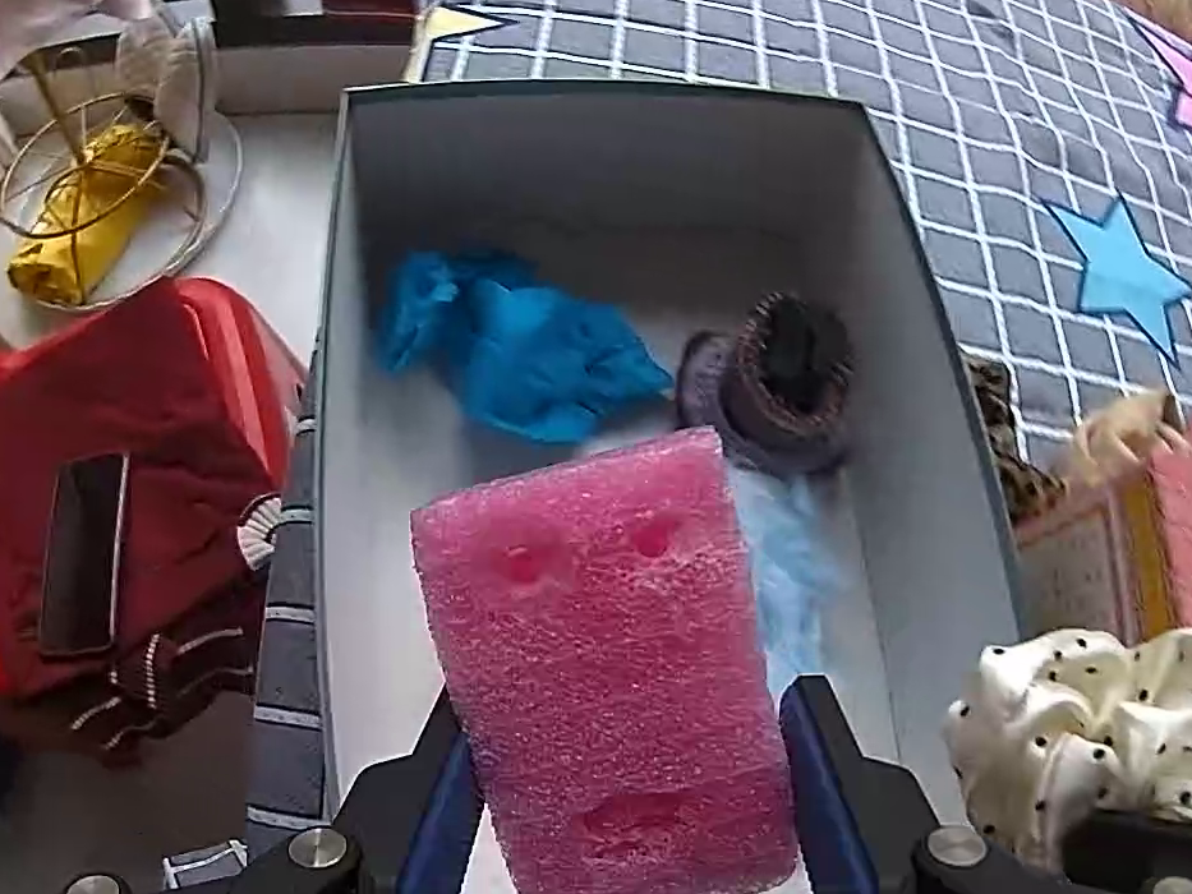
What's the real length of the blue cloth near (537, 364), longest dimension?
My estimate is 103mm.
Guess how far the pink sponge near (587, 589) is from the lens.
The pink sponge near (587, 589) sits about 100mm away.
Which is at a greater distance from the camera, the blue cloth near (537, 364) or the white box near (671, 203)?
The white box is further away.
